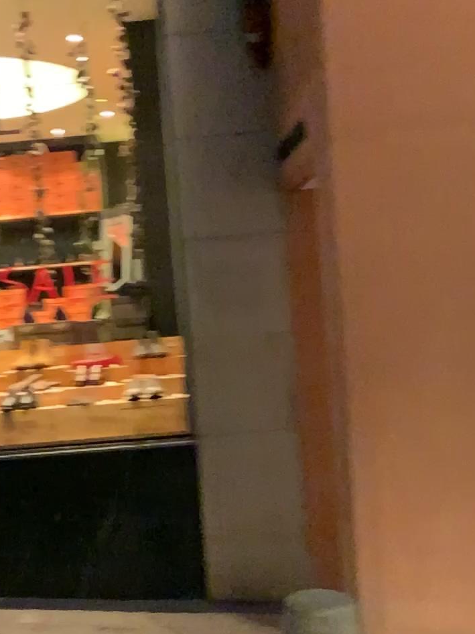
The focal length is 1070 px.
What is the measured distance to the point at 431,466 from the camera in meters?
4.24

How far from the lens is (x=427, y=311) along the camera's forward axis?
4251mm

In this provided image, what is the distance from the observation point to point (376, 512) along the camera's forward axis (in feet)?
14.0

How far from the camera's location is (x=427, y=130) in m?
4.27

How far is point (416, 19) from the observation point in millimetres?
4275

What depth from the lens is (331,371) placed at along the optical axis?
14.1 feet

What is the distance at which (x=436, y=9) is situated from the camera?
169 inches
